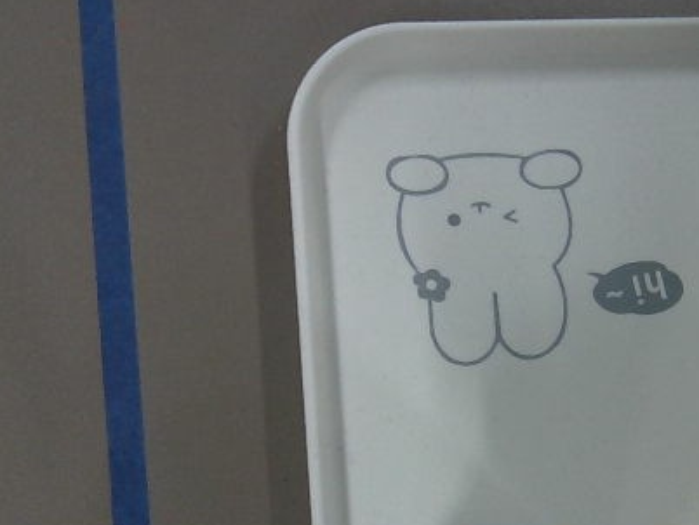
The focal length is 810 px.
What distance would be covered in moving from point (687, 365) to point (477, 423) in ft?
0.222

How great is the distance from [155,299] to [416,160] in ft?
0.283

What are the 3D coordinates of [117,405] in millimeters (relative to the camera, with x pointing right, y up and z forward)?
(-64, -40, 223)

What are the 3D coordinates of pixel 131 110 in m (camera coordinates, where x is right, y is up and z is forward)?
(-0.063, 0.044, 0.236)

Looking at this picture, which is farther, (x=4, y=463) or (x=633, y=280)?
(x=633, y=280)

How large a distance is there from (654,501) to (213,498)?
0.422ft

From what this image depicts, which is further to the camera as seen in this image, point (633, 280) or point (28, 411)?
point (633, 280)

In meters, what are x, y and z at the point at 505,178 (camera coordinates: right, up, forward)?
(0.047, 0.025, 0.245)

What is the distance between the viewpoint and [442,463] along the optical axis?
0.752 feet

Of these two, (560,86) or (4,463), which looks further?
(560,86)

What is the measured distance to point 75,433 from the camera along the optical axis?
0.724 ft

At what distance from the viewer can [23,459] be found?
218mm

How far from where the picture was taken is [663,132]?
25.4 centimetres

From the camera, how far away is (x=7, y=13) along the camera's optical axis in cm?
23.7

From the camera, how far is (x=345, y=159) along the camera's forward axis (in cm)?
24.0

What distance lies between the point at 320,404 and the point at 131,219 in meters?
0.075

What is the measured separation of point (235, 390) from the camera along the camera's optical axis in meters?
0.227

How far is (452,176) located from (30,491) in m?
0.149

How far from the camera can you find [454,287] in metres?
0.238

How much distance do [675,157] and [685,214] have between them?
0.018m

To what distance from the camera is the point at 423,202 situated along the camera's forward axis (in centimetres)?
24.1
